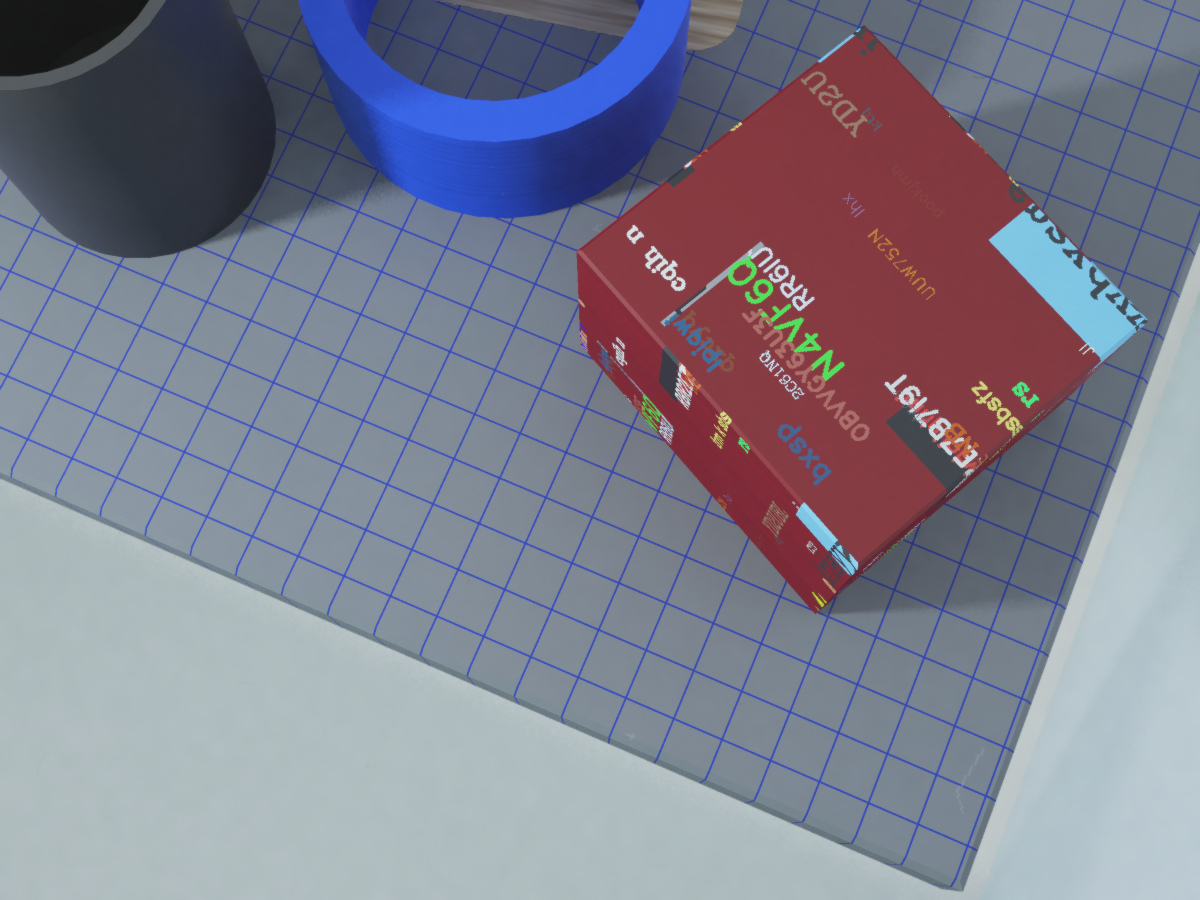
What distance is the box at (843, 315) from the camera at? Measure in cm. 34.9
How far does point (484, 172) lie from the point of view of this shot? Measure in cm. 39.9
How far are the box at (843, 315) and point (563, 857) from each other? Measure in cm. 81.1
Depth to point (636, 443), please. Measure in cm. 41.4
I need to know: is point (630, 46) over 19 centimeters from the camera? Return a boolean. true
depth of point (563, 857)
Measure in cm. 109.7
Estimate, in the real 3D scene, the distance from point (630, 46) to point (636, 443). Measure in cm. 9.8
